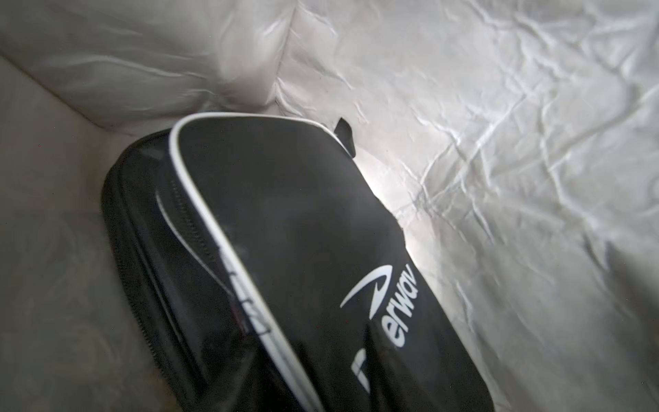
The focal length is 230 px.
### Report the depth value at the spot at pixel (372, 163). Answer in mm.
around 234 millimetres

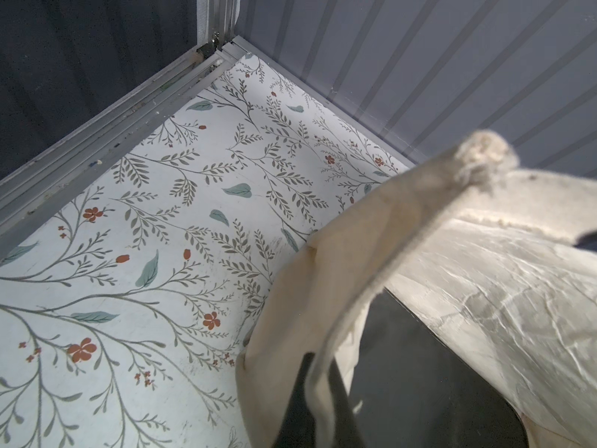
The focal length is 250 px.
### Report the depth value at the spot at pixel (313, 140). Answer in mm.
around 373 millimetres

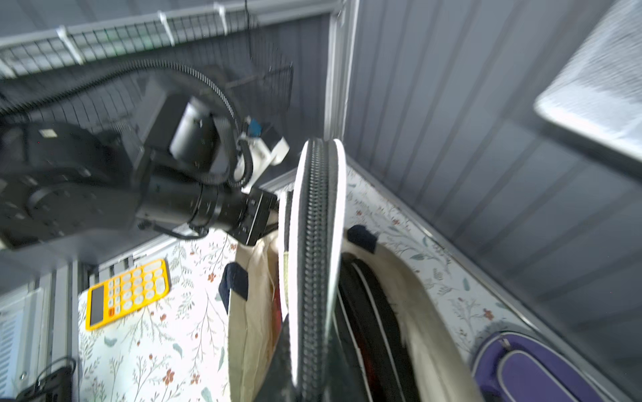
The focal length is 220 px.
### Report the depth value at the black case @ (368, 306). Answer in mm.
around 284 millimetres

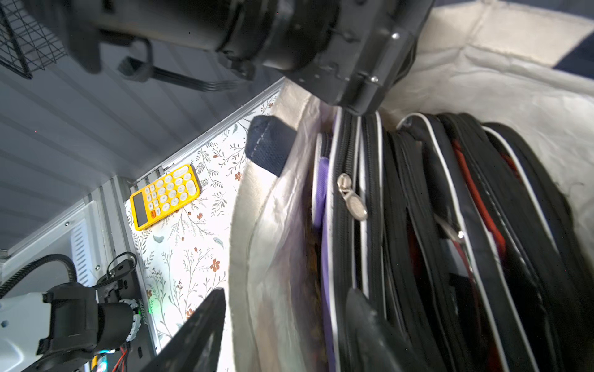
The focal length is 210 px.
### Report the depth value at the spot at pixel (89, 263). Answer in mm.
around 416 millimetres

